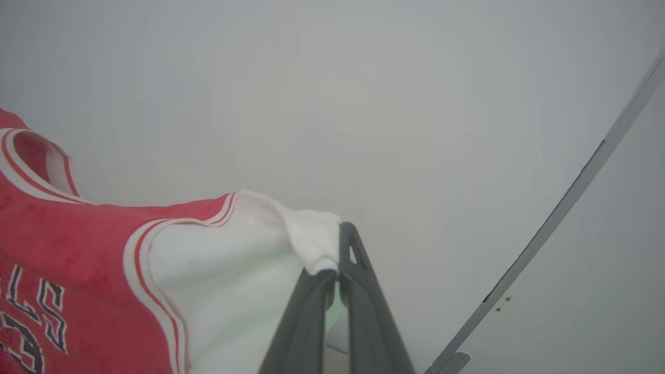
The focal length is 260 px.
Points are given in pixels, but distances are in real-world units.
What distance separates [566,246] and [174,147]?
788 mm

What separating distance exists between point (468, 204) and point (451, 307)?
9.86 inches

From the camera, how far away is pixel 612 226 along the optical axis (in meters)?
0.441

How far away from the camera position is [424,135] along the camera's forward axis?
0.420 m

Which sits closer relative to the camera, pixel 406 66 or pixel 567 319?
pixel 406 66

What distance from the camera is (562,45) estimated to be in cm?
34.7

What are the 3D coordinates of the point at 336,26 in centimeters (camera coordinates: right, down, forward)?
(0.9, -24.2, 38.7)

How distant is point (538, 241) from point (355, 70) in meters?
0.458

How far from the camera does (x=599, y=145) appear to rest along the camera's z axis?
1.277 feet

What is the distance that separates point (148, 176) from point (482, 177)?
0.671m

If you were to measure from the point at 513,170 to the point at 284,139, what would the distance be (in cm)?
38.8

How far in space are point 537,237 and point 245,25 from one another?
0.632 metres

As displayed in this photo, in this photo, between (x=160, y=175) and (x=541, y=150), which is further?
(x=160, y=175)

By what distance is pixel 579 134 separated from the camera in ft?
1.235

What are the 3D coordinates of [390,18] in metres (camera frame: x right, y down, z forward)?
(0.087, -0.247, 0.374)

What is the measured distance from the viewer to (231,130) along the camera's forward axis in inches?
18.77

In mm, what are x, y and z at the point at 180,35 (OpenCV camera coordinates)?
(-258, -258, 430)

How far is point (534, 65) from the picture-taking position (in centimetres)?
36.0

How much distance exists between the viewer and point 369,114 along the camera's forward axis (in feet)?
1.387

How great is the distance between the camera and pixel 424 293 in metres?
0.547

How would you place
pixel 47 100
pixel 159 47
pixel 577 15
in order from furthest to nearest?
pixel 47 100, pixel 159 47, pixel 577 15

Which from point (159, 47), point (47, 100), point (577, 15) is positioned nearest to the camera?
point (577, 15)

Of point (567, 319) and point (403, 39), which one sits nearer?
point (403, 39)
